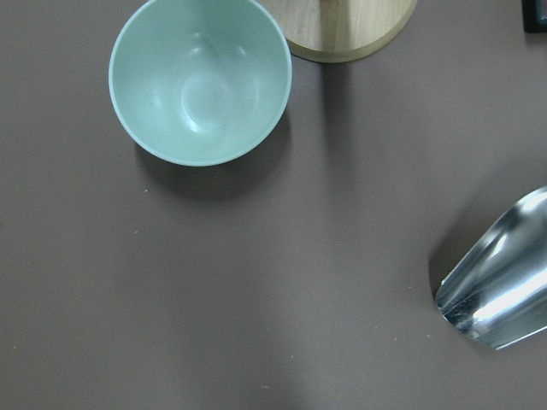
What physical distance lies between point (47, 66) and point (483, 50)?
1.251 ft

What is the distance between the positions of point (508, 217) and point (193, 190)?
252 mm

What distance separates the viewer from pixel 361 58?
0.34 m

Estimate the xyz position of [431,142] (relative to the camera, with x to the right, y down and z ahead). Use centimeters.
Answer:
(13.3, -5.2, 33.6)

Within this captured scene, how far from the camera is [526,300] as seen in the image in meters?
0.31

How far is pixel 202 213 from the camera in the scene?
1.119ft

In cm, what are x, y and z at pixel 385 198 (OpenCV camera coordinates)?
(9.4, -0.4, 33.5)

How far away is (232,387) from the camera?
33.4cm

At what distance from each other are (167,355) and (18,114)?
0.25m

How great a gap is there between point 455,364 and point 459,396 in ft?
0.09

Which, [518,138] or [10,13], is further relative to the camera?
[10,13]

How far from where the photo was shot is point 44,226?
1.133 feet

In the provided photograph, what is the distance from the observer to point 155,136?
1.006 ft

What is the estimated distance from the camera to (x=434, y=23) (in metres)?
0.34

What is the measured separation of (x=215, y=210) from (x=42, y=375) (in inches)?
8.15

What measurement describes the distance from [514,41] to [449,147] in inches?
4.21

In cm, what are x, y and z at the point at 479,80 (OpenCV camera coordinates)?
(17.5, -10.5, 33.6)

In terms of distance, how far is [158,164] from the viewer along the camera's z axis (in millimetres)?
344

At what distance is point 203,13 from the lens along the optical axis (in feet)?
1.02
